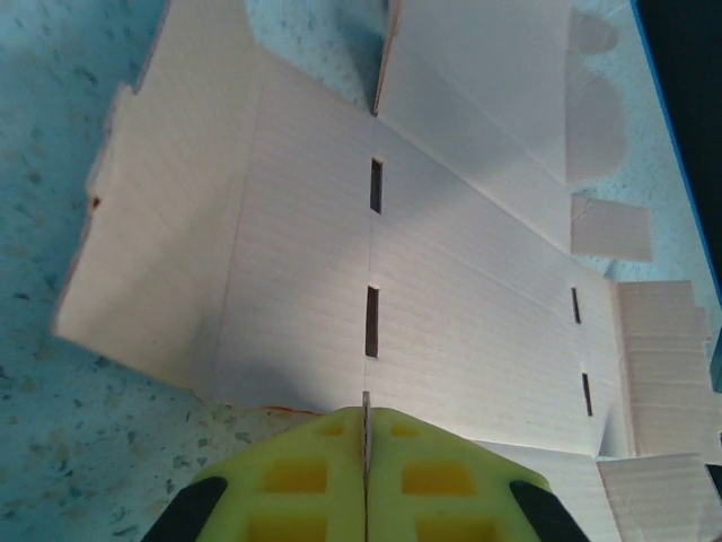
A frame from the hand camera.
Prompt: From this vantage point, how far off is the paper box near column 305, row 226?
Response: It's roughly 4.8 inches from the lens.

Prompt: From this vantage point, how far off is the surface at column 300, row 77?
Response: It's roughly 5.2 inches from the lens.

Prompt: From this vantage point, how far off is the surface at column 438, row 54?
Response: It's roughly 7.3 inches from the lens.

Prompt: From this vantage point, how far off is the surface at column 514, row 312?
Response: It's roughly 7.3 inches from the lens.

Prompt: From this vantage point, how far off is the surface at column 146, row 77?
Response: It's roughly 3.2 inches from the lens.

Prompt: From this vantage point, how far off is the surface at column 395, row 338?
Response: It's roughly 5.3 inches from the lens.

